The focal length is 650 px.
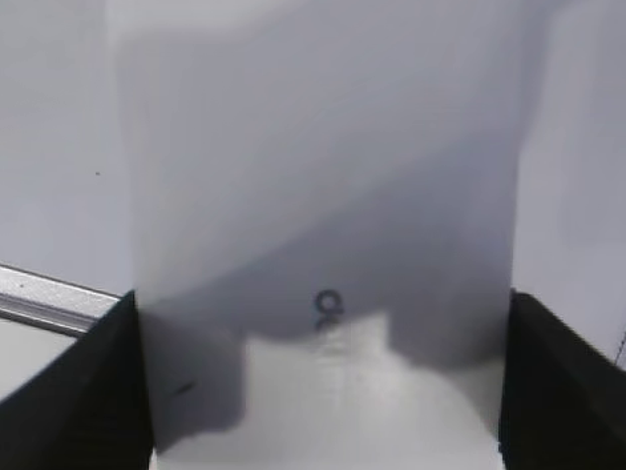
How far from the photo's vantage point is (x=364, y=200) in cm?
9.9

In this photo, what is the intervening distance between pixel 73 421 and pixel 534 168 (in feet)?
0.635

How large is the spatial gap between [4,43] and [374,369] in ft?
0.619

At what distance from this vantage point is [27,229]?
24.3 cm

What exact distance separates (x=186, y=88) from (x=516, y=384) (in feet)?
0.221

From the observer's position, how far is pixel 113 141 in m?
0.235

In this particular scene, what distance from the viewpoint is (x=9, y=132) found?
23.4cm

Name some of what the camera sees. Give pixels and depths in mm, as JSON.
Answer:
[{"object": "eraser", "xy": [316, 191], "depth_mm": 99}]

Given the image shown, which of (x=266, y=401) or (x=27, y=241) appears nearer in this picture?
(x=266, y=401)

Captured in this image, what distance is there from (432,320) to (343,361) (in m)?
0.016

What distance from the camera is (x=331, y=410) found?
0.365 ft

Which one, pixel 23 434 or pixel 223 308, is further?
pixel 223 308

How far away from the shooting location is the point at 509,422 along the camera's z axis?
10.7 cm

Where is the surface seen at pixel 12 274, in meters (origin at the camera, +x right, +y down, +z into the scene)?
(-0.110, 0.014, 0.245)

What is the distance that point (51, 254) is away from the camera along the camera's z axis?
0.245 metres

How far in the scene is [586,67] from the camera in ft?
0.734

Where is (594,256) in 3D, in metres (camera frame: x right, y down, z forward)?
(0.105, 0.008, 0.241)

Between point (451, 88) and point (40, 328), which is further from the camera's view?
point (40, 328)
